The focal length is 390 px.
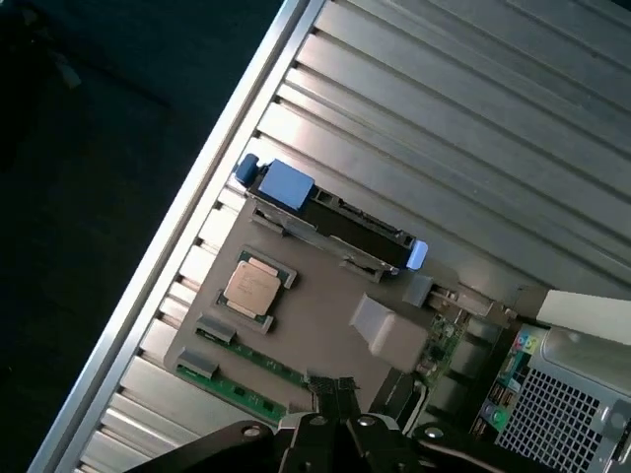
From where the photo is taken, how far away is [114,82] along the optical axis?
1226 millimetres

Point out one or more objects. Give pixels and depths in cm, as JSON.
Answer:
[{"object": "hard drive", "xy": [325, 222], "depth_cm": 22.4}, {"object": "processor chip", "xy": [254, 284], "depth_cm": 35.4}, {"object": "holder", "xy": [315, 315], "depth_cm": 36.9}, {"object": "ram", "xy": [241, 394], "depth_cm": 34.9}]

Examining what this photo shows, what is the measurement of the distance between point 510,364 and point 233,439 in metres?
0.327

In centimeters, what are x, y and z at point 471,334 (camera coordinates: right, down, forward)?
(15.5, 9.2, 38.2)

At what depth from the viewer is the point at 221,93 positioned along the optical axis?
4.023 ft

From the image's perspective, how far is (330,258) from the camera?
1.217 feet

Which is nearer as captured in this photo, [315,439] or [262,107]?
[315,439]

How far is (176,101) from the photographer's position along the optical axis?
1.223 metres

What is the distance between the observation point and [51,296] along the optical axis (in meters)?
1.184

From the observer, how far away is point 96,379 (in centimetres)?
36.9

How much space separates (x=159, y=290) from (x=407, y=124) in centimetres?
29.4

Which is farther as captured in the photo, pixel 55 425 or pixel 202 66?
pixel 202 66

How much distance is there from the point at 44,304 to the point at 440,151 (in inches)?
50.22

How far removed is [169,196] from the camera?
3.947 ft

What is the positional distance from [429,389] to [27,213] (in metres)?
1.351

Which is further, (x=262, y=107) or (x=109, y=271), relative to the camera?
(x=109, y=271)

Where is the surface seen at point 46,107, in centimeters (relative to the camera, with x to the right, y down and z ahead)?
(-85.1, -42.4, 121.9)

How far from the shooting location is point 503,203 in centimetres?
38.9
